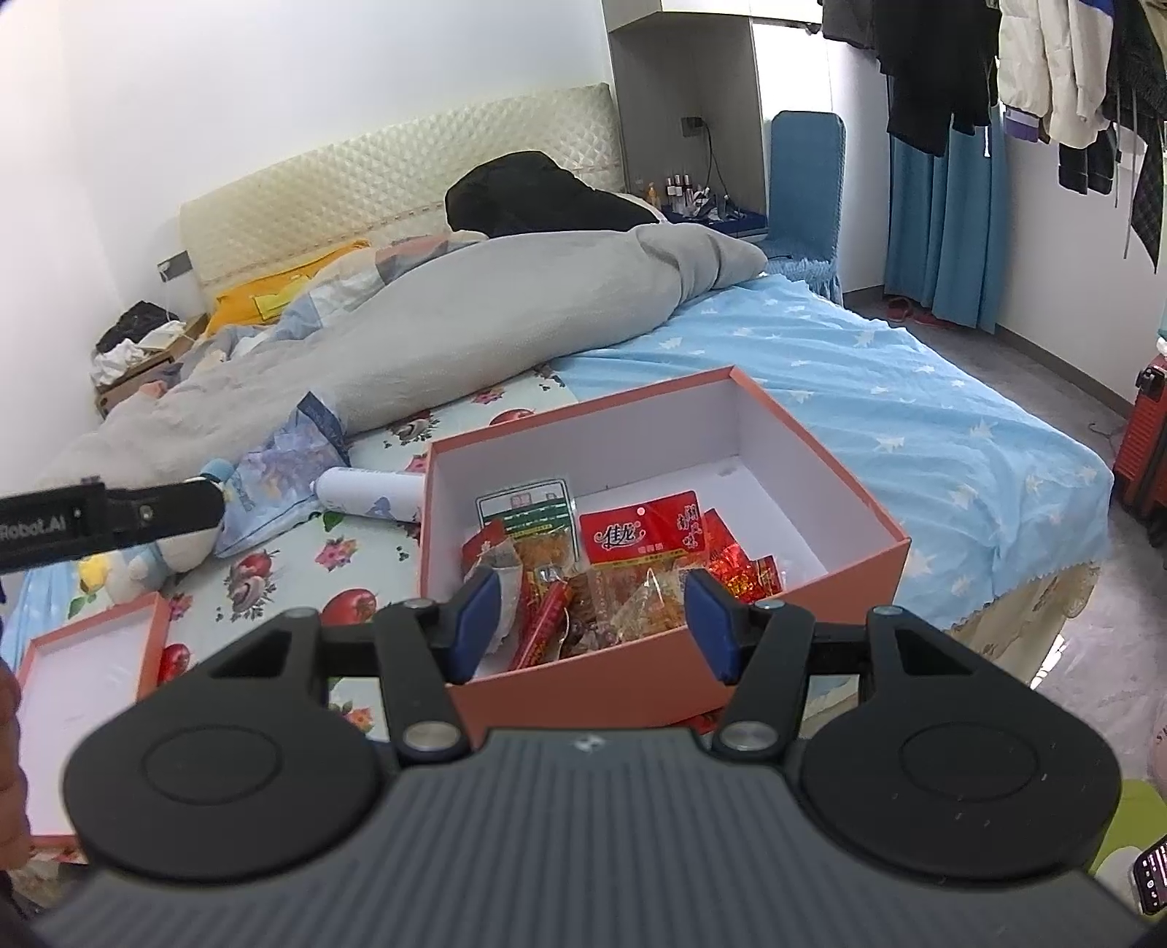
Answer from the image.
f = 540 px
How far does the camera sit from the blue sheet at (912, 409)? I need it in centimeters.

roughly 63.4 cm

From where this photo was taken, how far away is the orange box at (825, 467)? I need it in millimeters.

roughly 427 mm

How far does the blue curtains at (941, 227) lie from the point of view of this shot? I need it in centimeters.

roughly 183.7 cm

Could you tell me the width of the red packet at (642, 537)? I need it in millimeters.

roughly 43 mm

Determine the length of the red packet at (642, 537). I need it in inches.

roughly 3.9 in

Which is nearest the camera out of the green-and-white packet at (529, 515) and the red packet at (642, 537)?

the red packet

